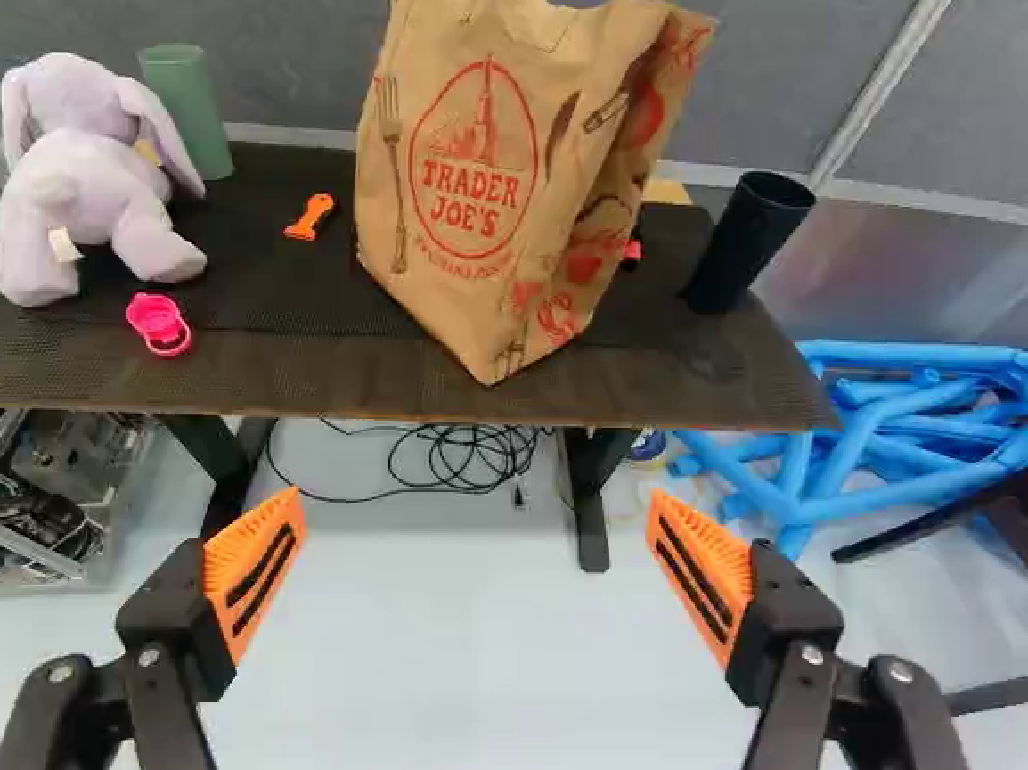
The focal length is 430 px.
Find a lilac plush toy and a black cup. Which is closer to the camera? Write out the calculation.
Lilac plush toy: pixel (75, 198), depth ≈ 45.3 cm
Black cup: pixel (750, 239), depth ≈ 52.0 cm
Comparison: 45.3 < 52.0
Closer to the camera: lilac plush toy
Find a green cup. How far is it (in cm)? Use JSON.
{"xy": [187, 111], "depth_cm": 60.9}
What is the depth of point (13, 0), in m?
0.62
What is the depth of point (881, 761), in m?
0.09
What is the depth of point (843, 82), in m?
0.78
